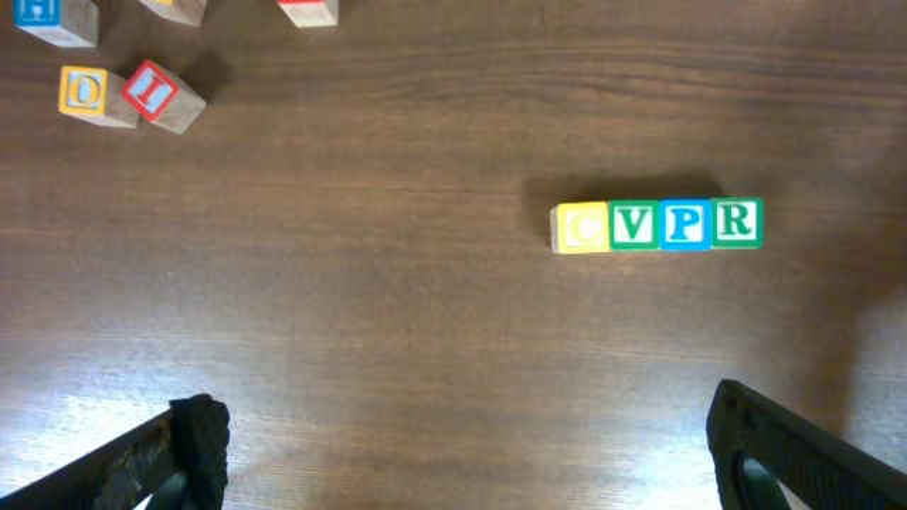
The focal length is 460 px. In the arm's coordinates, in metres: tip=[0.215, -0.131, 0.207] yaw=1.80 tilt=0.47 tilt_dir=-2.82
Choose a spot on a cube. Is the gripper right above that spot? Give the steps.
Cube: pixel (739, 218)
Going straight down, the gripper lands at: (468, 310)
Gap right in the picture ≈ 0.162 m
Gap up in the picture ≈ 0.060 m
Picture right, in the arm's axes = (cos(yaw), sin(yaw)) = (cos(1.80), sin(1.80)) = (-0.227, 0.974)
Picture up, in the arm's axes = (-sin(yaw), cos(yaw)) = (-0.974, -0.227)
Move = gap right × picture right + gap up × picture up = 0.162 × (-0.227, 0.974) + 0.060 × (-0.974, -0.227) = (-0.095, 0.144) m
New position = tip + move = (0.215, -0.131) + (-0.095, 0.144) = (0.120, 0.013) m
Distance to move = √((-0.095)² + 0.144²) = 0.173 m
Lined up (within 0.02 m)? 0.173 ≥ 0.02, so no
